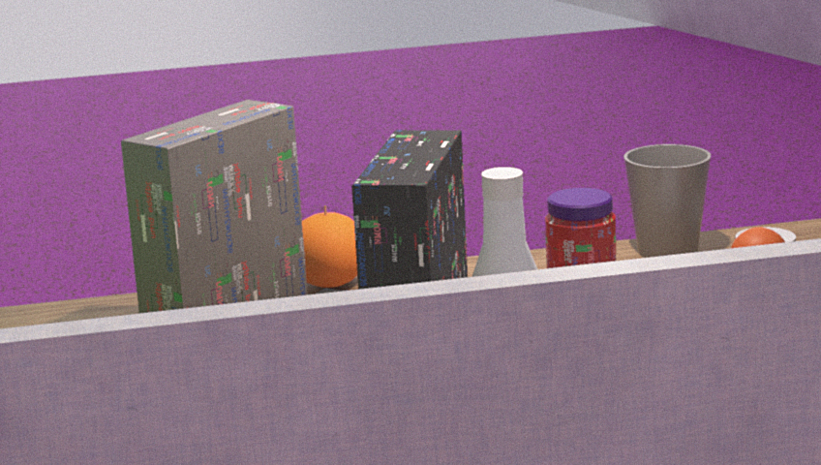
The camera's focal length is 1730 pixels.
The straight-line distance between the cup at (667, 197) and the box at (216, 208) is 47cm.
The distance from the camera to the box at (216, 208) is 154cm.
Measured point to point, point (340, 297) and point (510, 179) are 42cm apart.
Comparing how far point (724, 226) and point (237, 296) are from the camera, the nearer is point (237, 296).
From the viewpoint of this photo, the cup at (667, 197) is 174cm away.
